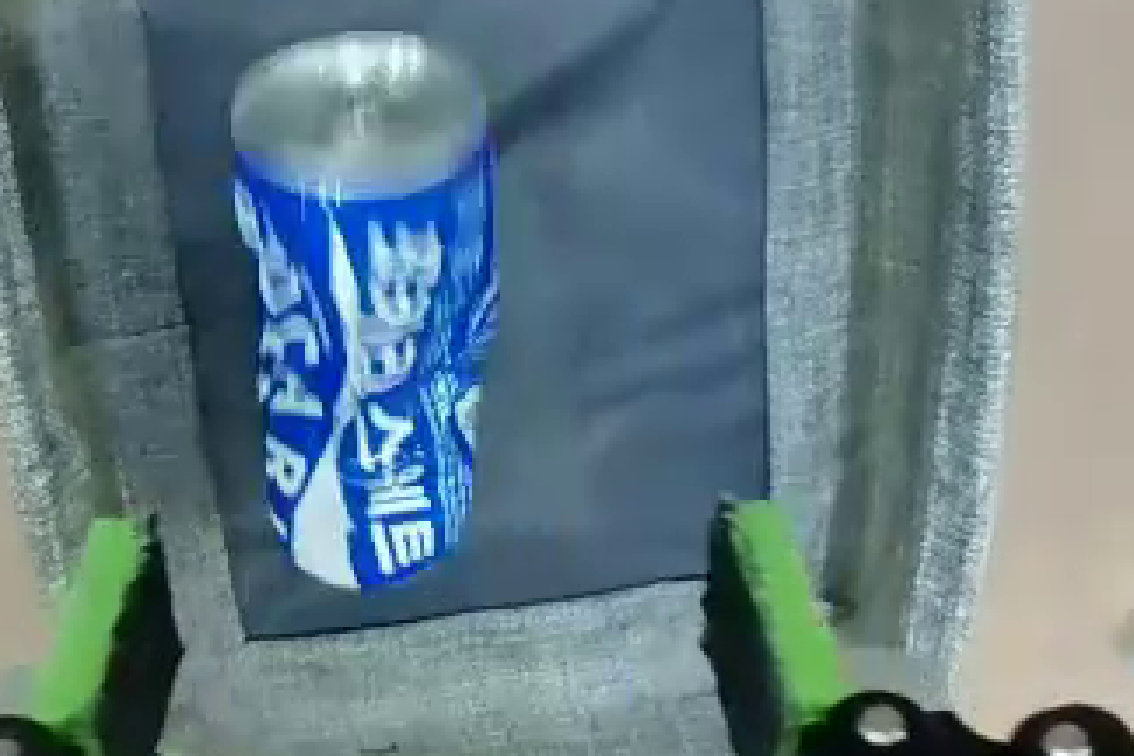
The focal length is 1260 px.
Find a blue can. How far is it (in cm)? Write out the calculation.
Pixel: (358, 127)
Endpoints: (357, 33), (382, 581)
Apparent span = sqrt((382 - 357)^2 + (581 - 33)^2) = 549 px
Real span ≈ 13.7 cm
Distance = focal length * real span / apparent span = 1260 * 13.7 / 549 = 31.4 cm
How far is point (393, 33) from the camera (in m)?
0.313
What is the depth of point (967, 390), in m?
0.278
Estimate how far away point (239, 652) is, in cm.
35.6
